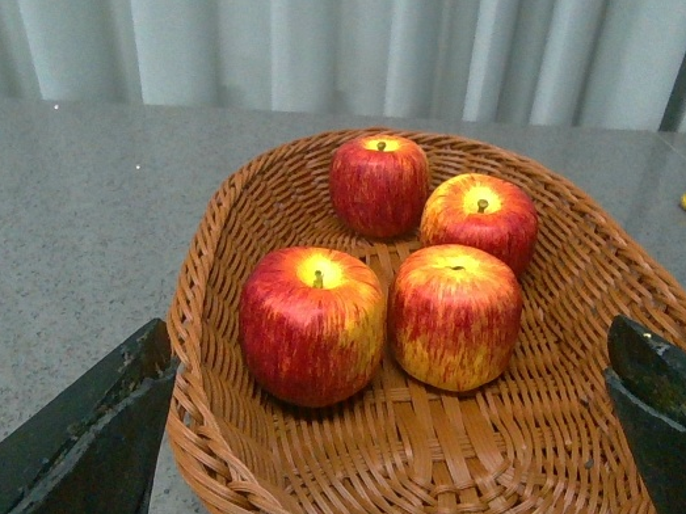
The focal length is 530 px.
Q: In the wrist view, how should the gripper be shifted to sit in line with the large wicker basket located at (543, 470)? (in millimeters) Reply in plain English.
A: About 83 millimetres to the right and 139 millimetres down.
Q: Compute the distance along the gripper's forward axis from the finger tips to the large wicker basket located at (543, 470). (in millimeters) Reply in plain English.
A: Close to 62 millimetres.
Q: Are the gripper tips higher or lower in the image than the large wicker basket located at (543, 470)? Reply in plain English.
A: In the image, the gripper tips appear higher than the large wicker basket located at (543, 470).
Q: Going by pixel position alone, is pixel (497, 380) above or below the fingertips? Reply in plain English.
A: In the camera image, pixel (497, 380) is below the fingertips.
